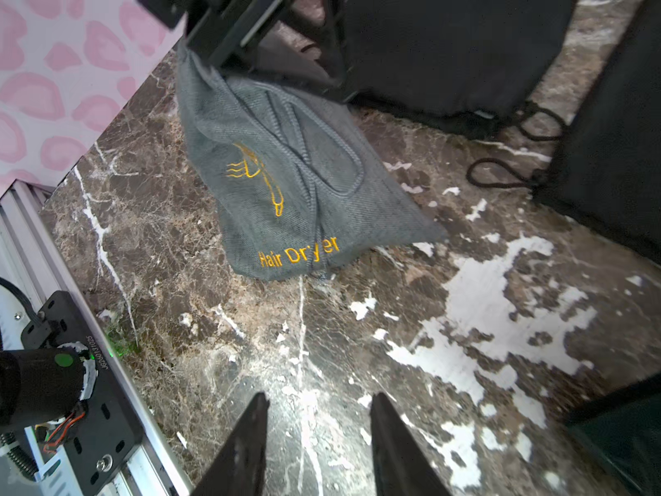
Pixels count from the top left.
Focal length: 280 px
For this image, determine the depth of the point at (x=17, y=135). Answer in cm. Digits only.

36.7

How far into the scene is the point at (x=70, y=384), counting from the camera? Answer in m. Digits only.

0.248

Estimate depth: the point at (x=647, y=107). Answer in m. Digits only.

0.215

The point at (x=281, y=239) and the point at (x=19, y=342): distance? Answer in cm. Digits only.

36.2

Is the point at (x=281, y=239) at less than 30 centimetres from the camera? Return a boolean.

true

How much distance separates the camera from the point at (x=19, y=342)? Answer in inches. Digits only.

12.2

